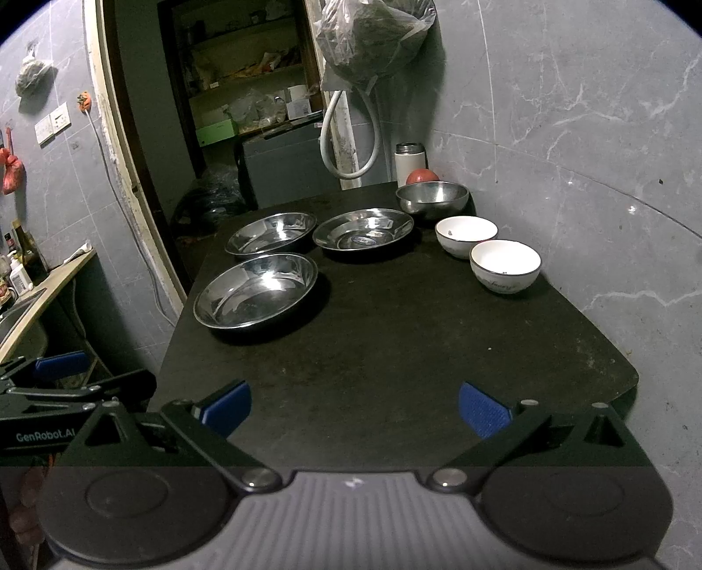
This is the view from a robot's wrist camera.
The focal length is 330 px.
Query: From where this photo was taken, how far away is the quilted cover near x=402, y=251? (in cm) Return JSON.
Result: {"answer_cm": null}
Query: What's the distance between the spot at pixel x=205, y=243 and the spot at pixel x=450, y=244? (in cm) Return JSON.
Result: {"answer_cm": 178.7}
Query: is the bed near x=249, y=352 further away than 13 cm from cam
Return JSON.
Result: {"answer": null}
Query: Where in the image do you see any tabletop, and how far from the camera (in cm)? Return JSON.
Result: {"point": [395, 350], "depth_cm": 31.2}
